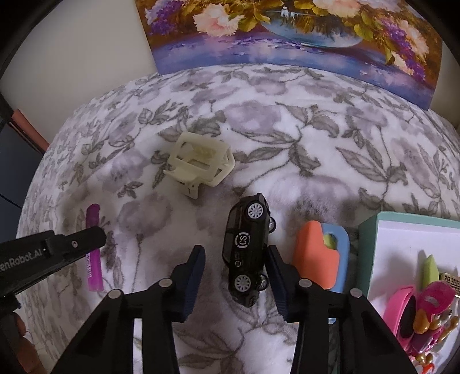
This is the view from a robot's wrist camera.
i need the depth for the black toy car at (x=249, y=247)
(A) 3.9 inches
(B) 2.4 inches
(A) 3.9 inches
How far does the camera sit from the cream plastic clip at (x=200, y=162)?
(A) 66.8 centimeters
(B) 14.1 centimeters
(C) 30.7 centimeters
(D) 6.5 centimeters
(B) 14.1 centimeters
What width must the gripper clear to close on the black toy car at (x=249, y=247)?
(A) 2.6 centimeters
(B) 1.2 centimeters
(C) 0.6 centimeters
(A) 2.6 centimeters
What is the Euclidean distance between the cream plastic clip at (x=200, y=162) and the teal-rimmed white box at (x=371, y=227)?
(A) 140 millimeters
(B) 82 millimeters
(A) 140 millimeters
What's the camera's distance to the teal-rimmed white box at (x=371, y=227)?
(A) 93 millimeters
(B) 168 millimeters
(A) 93 millimeters
